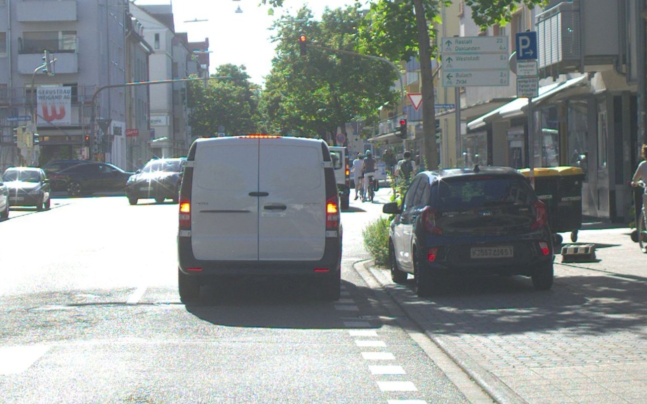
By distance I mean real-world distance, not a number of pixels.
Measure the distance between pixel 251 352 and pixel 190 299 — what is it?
5659 millimetres

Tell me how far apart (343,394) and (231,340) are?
3.76 metres

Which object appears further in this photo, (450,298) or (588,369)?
(450,298)

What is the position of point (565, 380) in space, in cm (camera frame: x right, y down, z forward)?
(173, 127, 1241)

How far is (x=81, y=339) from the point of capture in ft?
51.2

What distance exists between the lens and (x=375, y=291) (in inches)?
854

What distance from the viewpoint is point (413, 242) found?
22.2 meters

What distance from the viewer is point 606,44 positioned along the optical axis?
34.1 meters

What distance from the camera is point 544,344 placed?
14.9m

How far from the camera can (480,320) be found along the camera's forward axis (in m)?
17.6

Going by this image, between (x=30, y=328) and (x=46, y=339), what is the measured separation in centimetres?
127

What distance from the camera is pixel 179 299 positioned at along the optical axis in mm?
20014

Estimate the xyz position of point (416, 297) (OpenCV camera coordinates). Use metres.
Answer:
(1.11, 1.13, 20.61)

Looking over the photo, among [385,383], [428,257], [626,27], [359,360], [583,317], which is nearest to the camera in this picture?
[385,383]

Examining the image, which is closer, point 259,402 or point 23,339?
point 259,402

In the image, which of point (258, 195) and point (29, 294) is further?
point (29, 294)

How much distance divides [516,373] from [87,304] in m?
7.60

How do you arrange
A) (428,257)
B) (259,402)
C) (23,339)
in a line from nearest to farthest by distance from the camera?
1. (259,402)
2. (23,339)
3. (428,257)

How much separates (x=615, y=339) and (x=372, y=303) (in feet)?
17.1

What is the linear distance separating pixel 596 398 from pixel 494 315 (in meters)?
6.56

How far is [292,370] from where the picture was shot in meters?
13.3

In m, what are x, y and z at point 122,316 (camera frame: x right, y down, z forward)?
(-2.09, 1.18, 17.90)

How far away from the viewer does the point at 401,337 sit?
52.4ft
